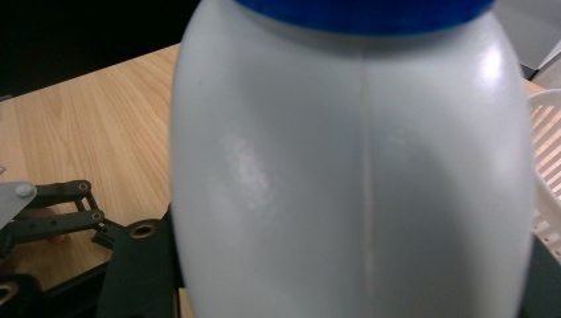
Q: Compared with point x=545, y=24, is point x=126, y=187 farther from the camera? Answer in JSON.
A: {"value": false}
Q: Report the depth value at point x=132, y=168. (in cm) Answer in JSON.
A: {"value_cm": 27.5}
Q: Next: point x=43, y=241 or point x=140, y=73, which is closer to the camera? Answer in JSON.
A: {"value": "point x=43, y=241"}
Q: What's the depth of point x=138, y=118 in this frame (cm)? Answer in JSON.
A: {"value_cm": 31.8}
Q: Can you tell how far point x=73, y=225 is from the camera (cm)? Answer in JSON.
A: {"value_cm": 18.2}
